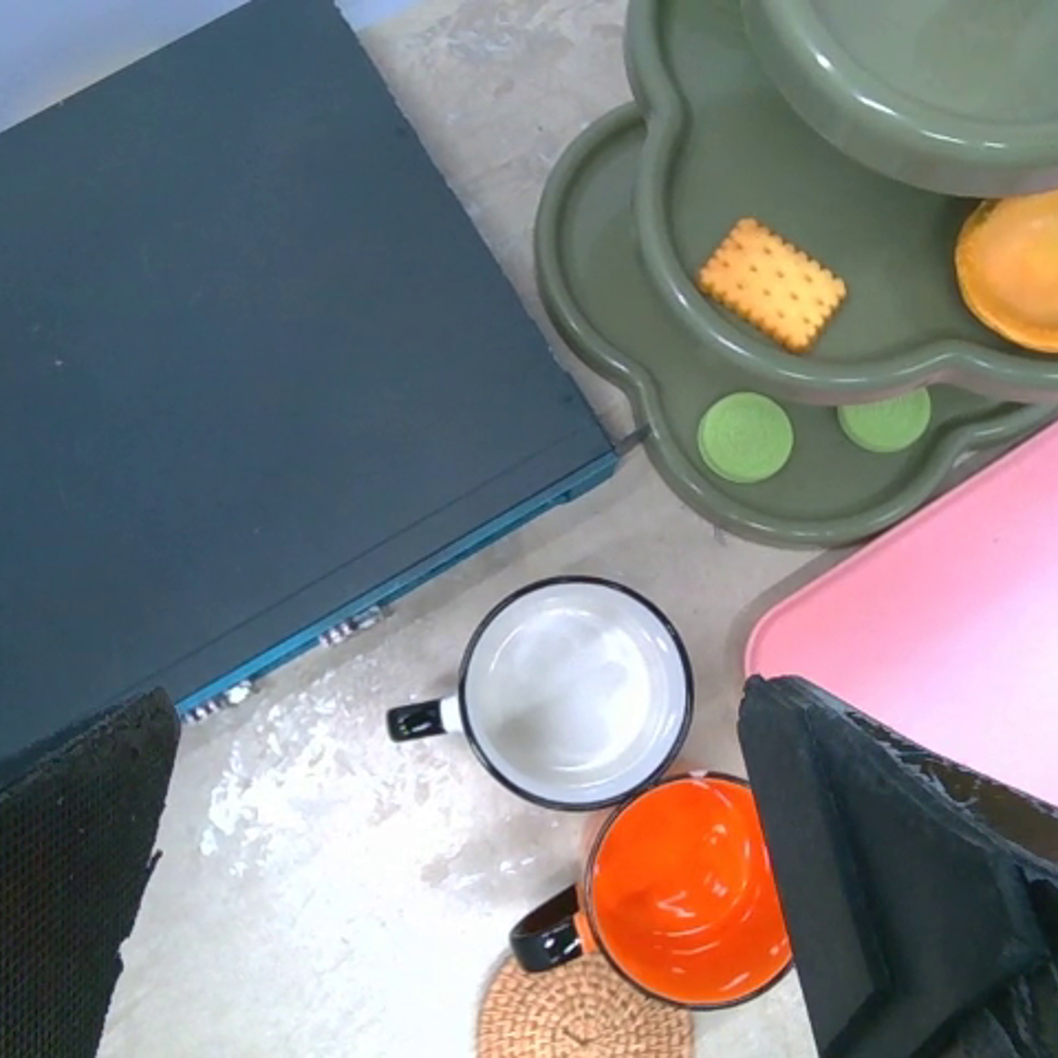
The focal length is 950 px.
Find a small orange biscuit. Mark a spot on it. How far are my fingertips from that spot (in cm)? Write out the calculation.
Where the fingertips would meet: pixel (473, 699), depth ≈ 14.8 cm
Small orange biscuit: pixel (765, 281), depth ≈ 33.4 cm
Forward = object depth - fingertip depth = 33.4 - 14.8 = 18.6 cm
Right of the fingertips ≈ 9.3 cm
Down from the fingertips ≈ -11.6 cm
Straight-line distance = sqrt(forward^2 + right^2 + down^2) = sqrt(18.6^2 + 9.3^2 + (-11.6)^2) = 23.8 cm
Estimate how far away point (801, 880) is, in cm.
12.4
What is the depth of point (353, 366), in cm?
43.3
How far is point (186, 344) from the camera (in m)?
0.43
